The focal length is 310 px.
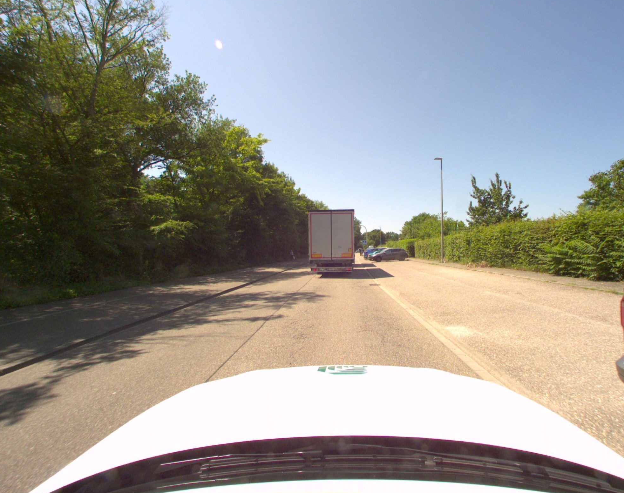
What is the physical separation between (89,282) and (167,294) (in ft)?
11.8

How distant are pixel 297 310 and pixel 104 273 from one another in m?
11.6

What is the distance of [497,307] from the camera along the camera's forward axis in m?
7.02

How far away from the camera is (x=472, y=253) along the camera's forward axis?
1978 cm

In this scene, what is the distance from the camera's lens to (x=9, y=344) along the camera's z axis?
576 centimetres

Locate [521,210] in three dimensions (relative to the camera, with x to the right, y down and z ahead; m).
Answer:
(15.43, -2.62, 21.38)

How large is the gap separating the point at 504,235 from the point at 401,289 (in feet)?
27.6

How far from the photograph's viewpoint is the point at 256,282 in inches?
672

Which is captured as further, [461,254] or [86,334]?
[461,254]

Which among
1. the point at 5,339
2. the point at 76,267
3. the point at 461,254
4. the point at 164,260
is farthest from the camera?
the point at 461,254

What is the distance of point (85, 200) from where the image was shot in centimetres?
1146

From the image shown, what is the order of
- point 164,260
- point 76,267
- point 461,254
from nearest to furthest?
point 76,267 < point 164,260 < point 461,254

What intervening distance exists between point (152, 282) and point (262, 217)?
2355cm

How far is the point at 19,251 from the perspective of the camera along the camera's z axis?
11.8 m

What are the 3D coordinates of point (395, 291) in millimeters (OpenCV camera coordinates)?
(3141, 1648, 11203)

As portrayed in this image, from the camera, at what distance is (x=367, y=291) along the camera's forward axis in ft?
37.9

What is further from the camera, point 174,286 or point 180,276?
point 180,276

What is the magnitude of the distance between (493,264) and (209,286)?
1538cm

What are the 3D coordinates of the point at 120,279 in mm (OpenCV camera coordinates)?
(-8357, 1431, 14388)

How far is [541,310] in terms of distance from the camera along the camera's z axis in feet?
20.7

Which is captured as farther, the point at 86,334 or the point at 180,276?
the point at 180,276

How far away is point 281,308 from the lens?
8.21 meters

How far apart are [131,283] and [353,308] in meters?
10.9
